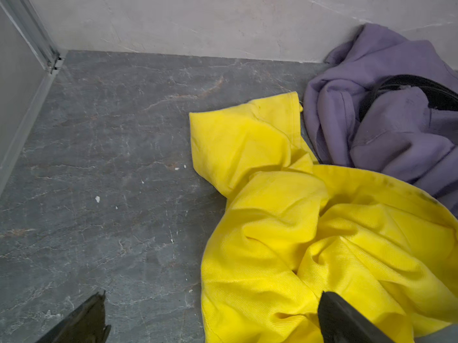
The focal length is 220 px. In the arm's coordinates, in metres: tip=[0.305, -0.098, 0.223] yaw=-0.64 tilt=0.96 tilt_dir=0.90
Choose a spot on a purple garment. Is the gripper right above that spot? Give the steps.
Purple garment: at (454, 154)
Spot straight below the gripper: (207, 309)
Offset right in the picture ≈ 0.310 m
Offset up in the picture ≈ 0.160 m
Picture right, in the arm's axes = (cos(yaw), sin(yaw)) = (cos(-0.64), sin(-0.64)) = (0.802, -0.597)
Picture up, in the arm's axes = (-sin(yaw), cos(yaw)) = (0.597, 0.802)
Move = offset right · picture right + offset up · picture up = 0.310 · (0.802, -0.597) + 0.160 · (0.597, 0.802) = (0.344, -0.057) m
Target = tip + move = (0.305, -0.098) + (0.344, -0.057) = (0.649, -0.155) m
Length of the move = √(0.344² + (-0.057)²) = 0.349 m
Lined up (within 0.02 m)? 0.349 ≥ 0.02, so no
